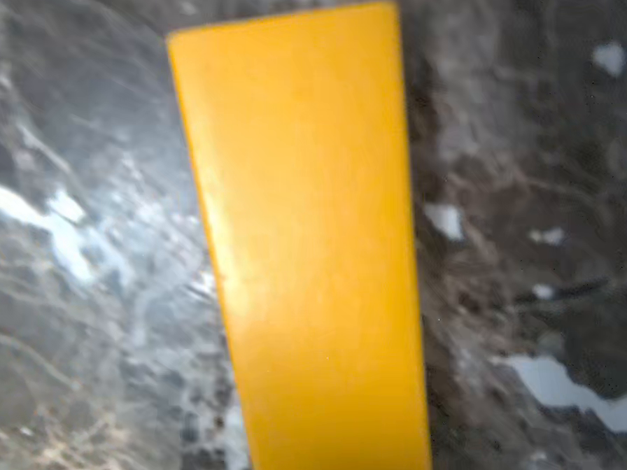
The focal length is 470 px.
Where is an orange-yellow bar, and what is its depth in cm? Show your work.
Pixel: (313, 294)
Endpoints: (224, 325), (418, 299)
Size in pixels = sqrt((418 - 224)**2 + (325 - 299)**2) = 196 px
Real size ~ 3.0 cm
Depth = focal length * real size / size in pixels = 470 * 3.0 / 196 = 7.2 cm
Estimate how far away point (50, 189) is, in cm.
7.8
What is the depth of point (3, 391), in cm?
8.8
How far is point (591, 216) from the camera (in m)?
0.080
